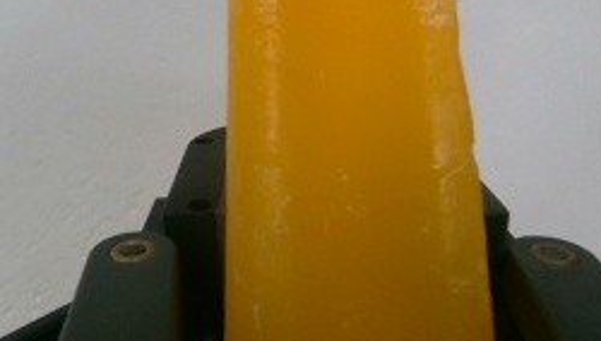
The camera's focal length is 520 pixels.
measured depth of point (390,162) - 3.0 in.
pixel of the bar - (347,195)
camera range to point (289,193) - 2.9 in.
